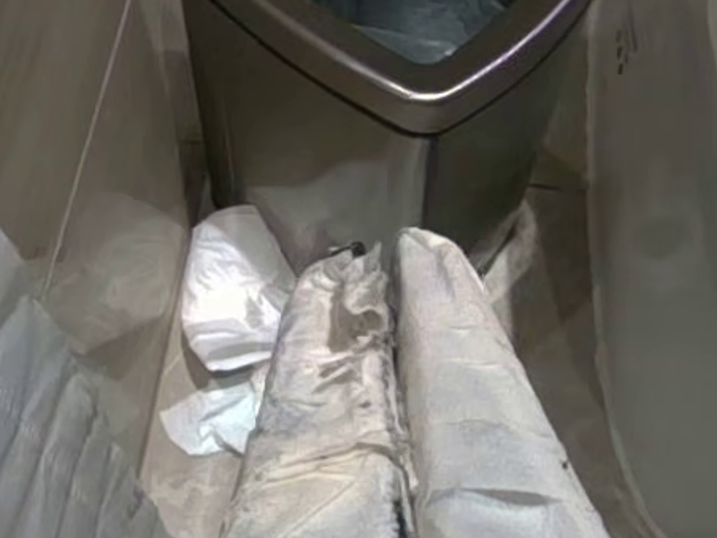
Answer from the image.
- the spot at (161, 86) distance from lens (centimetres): 71
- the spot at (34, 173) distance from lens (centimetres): 47
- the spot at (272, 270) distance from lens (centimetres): 78
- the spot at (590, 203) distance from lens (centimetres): 86
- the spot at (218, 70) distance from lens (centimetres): 64
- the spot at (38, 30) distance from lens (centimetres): 47
